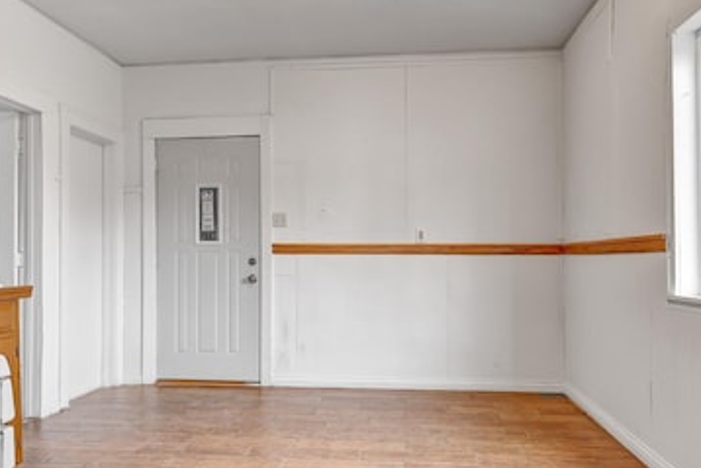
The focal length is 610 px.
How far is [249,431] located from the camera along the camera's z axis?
351 cm

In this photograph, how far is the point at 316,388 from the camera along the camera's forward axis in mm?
4626

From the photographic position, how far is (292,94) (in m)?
4.78

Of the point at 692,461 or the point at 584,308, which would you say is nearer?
the point at 692,461

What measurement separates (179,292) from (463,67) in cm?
283

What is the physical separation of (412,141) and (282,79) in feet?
3.72

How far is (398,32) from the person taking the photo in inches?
165

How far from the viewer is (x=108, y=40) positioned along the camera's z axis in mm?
4332

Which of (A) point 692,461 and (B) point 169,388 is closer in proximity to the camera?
(A) point 692,461

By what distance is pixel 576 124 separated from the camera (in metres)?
4.19

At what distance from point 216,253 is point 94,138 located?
1.25 m

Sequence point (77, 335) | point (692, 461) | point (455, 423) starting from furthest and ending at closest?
point (77, 335) → point (455, 423) → point (692, 461)

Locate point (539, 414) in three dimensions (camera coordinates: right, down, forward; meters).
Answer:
(1.22, 1.16, 3.90)

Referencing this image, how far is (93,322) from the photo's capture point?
4620mm

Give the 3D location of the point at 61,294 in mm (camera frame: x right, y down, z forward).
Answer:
(-1918, 404, 4035)

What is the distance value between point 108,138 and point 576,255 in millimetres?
3563

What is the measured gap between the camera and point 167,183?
16.0 feet

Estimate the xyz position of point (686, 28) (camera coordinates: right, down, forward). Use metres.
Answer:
(1.43, -0.88, 2.59)

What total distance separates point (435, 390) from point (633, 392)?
1.68 metres

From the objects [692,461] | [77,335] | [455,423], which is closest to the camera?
[692,461]

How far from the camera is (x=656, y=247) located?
2.81 meters

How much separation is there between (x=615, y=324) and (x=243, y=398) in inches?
99.8

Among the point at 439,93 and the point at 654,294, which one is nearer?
the point at 654,294
